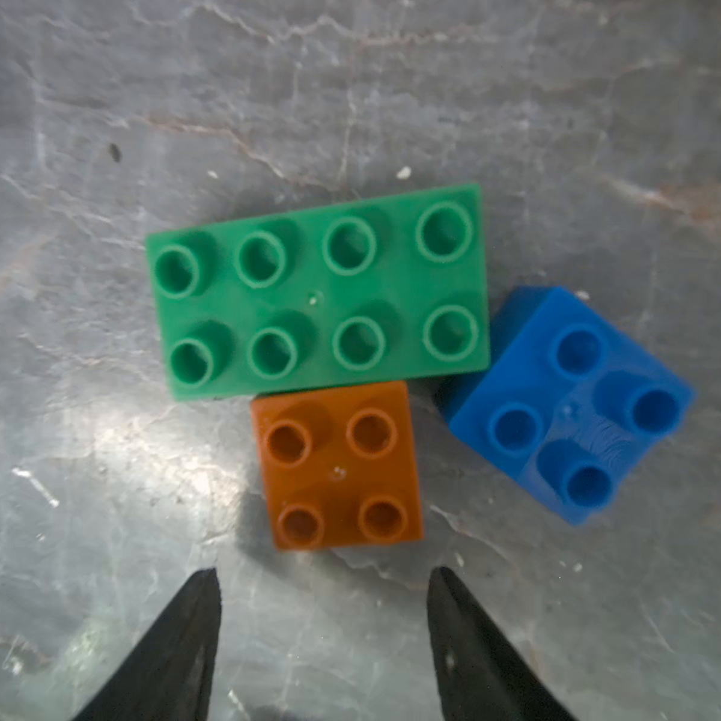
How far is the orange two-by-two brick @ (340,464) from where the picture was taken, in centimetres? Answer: The depth is 8.0 centimetres.
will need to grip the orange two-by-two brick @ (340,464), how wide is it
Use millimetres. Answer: It measures about 31 millimetres.
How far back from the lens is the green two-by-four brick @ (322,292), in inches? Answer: Close to 3.0 inches.
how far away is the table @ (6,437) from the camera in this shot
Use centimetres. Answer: Close to 11.1 centimetres.
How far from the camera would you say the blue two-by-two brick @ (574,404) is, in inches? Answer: Roughly 2.9 inches from the viewpoint.
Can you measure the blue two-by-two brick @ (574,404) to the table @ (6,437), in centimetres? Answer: It's about 13.9 centimetres.
